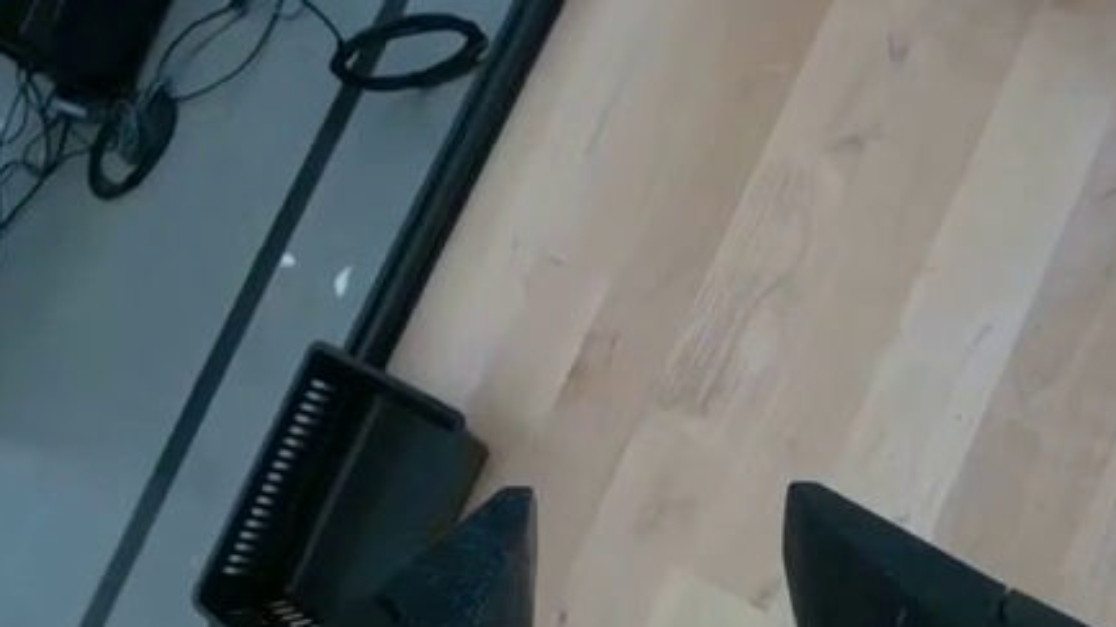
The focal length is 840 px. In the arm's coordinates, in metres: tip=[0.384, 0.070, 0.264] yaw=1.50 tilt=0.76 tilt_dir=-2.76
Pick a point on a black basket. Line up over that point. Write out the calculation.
Black basket: at (361, 479)
Spot straight below the gripper: (854, 601)
Error right in the picture: about -0.258 m
Error up in the picture: about 0.072 m
Picture right, in the arm's axes = (cos(yaw), sin(yaw)) = (cos(1.50), sin(1.50)) = (0.071, 0.997)
Picture up, in the arm's axes = (-sin(yaw), cos(yaw)) = (-0.997, 0.071)
Move = error right * picture right + error up * picture up = -0.258 * (0.071, 0.997) + 0.072 * (-0.997, 0.071) = (-0.090, -0.252) m
New position = tip + move = (0.384, 0.070) + (-0.090, -0.252) = (0.294, -0.182) m
Length of the move = sqrt((-0.090)^2 + (-0.252)^2) = 0.268 m
Lined up already (within 0.02 m)? 0.268 >= 0.02, so no
